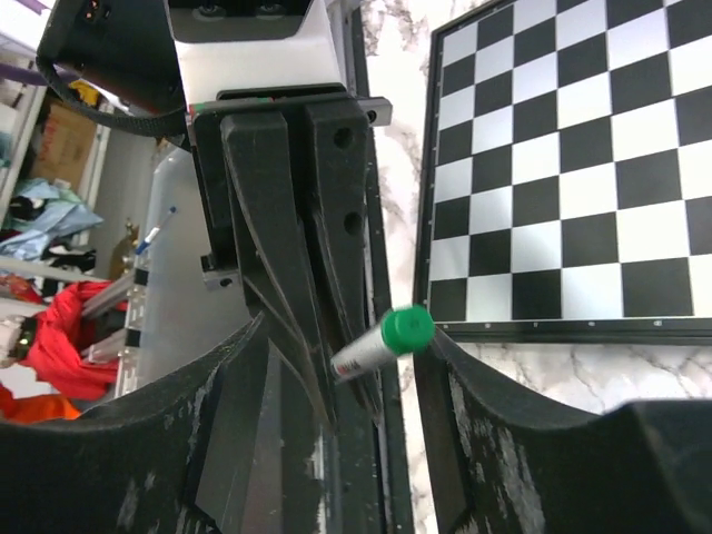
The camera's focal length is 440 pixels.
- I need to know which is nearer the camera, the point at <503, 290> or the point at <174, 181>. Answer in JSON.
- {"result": "point at <503, 290>"}
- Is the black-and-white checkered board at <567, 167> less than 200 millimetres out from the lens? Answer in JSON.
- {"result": false}
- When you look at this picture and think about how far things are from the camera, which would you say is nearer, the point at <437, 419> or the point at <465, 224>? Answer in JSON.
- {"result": "point at <437, 419>"}
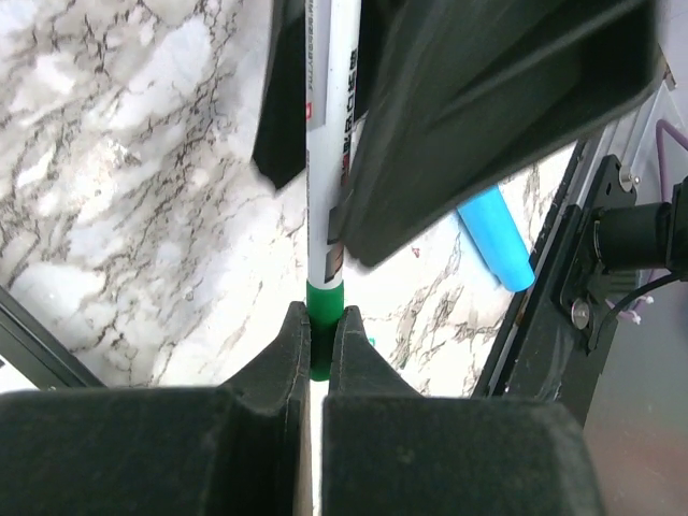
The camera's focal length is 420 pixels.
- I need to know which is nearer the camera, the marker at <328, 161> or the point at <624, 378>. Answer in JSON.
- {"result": "marker at <328, 161>"}
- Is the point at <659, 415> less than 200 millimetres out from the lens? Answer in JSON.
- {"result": false}
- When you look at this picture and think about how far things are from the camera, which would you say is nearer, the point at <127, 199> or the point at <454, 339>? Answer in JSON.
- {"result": "point at <127, 199>"}
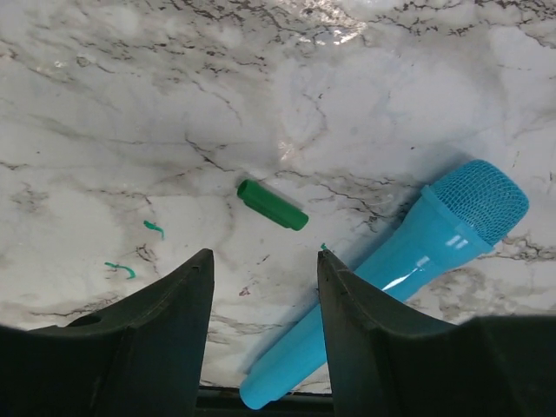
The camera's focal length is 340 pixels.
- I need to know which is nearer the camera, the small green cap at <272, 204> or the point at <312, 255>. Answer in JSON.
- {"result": "small green cap at <272, 204>"}
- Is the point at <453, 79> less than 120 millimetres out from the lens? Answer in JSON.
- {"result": false}
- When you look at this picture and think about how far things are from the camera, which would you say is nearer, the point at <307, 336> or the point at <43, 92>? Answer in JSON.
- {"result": "point at <43, 92>"}
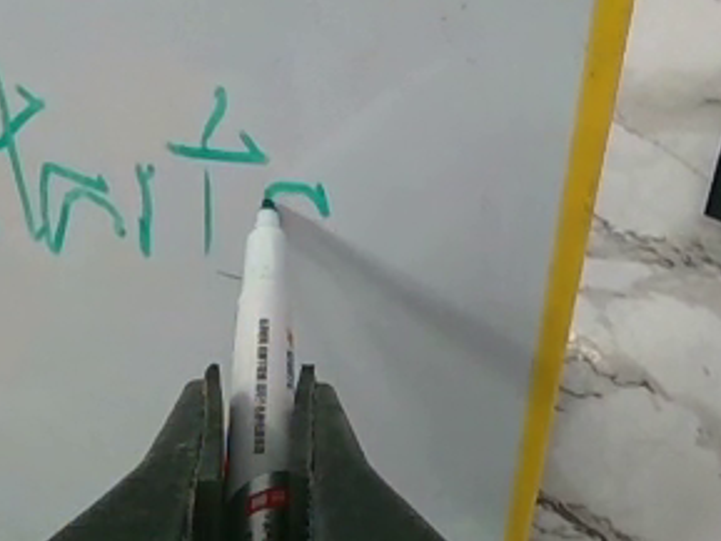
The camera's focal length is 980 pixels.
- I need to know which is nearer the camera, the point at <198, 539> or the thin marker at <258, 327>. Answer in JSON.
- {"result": "point at <198, 539>"}
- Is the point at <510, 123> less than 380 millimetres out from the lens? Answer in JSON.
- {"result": true}
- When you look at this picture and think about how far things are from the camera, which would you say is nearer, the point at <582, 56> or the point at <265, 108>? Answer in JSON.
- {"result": "point at <582, 56>"}
